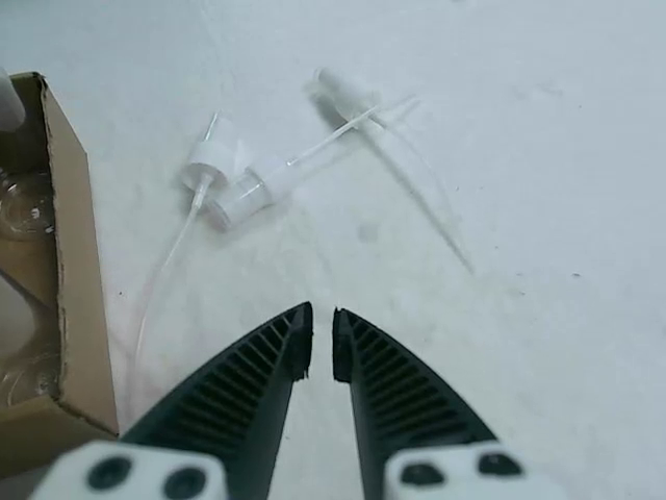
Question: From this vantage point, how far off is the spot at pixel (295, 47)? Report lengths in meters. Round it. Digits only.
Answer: 0.32

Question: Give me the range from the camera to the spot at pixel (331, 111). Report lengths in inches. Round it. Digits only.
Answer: 11

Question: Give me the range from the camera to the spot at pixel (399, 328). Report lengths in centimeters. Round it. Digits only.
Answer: 22

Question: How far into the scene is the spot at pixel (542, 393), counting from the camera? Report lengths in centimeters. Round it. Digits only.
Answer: 20

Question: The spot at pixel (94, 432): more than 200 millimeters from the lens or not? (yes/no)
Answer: No

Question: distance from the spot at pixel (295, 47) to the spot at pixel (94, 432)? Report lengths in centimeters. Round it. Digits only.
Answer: 26

